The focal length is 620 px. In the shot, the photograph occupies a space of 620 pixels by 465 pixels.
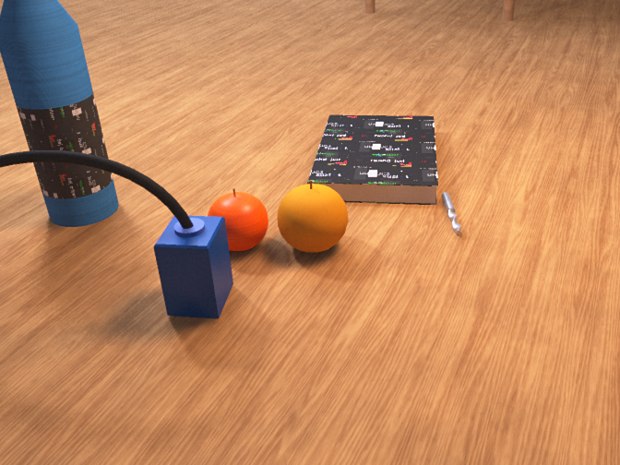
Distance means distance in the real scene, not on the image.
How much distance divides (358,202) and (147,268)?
280 millimetres

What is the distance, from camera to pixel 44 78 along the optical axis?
27.07 inches

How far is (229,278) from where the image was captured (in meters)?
0.643

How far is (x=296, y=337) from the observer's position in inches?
23.06

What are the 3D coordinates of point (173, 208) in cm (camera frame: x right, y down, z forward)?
(-12.5, -2.2, 57.2)

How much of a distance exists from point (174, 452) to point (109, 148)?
2.107 feet

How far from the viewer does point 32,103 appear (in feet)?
2.300

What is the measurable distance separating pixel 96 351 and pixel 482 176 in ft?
1.799

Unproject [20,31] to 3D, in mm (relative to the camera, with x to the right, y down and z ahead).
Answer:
(-308, -214, 663)

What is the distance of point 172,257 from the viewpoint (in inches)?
22.86

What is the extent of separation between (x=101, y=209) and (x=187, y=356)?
0.303 meters

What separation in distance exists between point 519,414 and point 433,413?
68mm

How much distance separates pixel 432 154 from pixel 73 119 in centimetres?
46.4

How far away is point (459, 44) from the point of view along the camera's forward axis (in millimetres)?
1436

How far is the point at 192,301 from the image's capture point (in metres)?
0.605

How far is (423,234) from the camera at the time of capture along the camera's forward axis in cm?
73.2

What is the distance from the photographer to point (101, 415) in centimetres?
51.3

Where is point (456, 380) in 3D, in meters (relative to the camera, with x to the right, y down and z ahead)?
(0.124, 0.126, 0.529)
